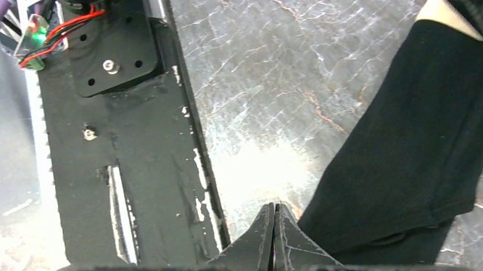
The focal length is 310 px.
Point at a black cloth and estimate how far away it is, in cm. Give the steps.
Pixel: (402, 174)
Edge pixels: (360, 119), (475, 189)
Size in pixels = sqrt((475 - 360)^2 + (189 - 119)^2) = 135 px
Physical size: about 7.9 cm
Depth = focal length * physical size / size in pixels = 310 * 7.9 / 135 = 18.1 cm
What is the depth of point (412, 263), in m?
0.181
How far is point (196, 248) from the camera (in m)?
0.213
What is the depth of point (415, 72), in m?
0.189
